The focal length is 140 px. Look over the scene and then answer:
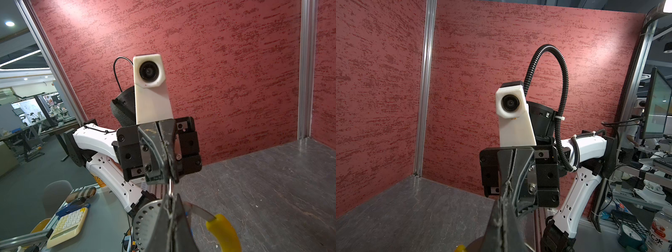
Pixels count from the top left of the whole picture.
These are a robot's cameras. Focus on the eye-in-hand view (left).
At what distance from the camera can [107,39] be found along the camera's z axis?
0.568 meters

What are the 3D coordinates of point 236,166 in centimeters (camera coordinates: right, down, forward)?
(31.2, 17.3, 64.7)

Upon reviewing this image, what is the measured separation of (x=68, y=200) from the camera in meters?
0.743

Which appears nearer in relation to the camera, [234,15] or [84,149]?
[84,149]

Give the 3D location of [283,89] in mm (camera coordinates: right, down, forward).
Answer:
(530, -157, 641)

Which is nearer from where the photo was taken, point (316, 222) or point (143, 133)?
point (143, 133)

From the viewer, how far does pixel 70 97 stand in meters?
0.629

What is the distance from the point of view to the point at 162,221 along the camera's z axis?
0.071 metres

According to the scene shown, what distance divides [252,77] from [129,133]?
25.81 inches

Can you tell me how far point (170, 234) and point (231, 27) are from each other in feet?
2.254

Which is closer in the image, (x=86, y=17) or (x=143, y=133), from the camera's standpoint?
(x=143, y=133)

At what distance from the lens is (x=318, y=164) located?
53.4cm

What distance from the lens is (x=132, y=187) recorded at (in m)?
0.453

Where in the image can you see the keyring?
(171, 187)

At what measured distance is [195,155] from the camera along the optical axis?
0.183 metres

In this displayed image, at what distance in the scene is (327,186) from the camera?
0.458 m

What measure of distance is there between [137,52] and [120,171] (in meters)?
0.443

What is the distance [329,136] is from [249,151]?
1.012ft
